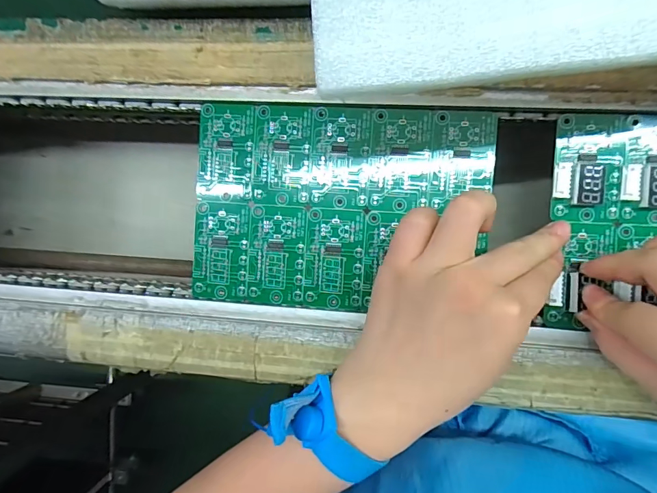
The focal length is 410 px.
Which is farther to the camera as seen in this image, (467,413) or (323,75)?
(467,413)

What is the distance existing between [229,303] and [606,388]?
229 millimetres

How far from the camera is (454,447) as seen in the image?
27.4 cm

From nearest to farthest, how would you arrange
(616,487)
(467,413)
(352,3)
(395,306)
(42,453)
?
(352,3) < (395,306) < (616,487) < (467,413) < (42,453)

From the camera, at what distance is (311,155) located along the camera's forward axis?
257 millimetres

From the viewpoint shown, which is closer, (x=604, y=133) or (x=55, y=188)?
(x=604, y=133)

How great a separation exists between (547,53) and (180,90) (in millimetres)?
208

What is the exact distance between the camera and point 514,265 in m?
0.208

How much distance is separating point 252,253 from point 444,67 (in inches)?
6.26

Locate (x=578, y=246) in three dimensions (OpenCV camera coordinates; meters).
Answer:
(0.149, 0.000, 0.243)

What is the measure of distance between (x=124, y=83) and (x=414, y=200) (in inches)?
7.84

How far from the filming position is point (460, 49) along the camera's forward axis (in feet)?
0.528

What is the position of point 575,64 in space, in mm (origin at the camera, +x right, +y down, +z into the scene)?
(96, -70, 158)

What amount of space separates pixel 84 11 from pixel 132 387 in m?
0.699

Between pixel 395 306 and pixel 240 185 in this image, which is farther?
pixel 240 185

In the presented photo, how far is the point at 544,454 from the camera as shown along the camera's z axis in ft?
0.965

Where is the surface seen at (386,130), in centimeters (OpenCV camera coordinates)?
(3.6, -7.2, 25.1)

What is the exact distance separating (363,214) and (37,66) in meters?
0.232

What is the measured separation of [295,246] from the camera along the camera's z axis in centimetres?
26.1

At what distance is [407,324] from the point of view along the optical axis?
0.205 meters

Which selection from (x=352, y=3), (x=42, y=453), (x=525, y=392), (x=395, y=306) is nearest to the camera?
(x=352, y=3)

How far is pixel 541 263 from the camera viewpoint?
0.220 m

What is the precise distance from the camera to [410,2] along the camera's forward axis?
0.535 feet
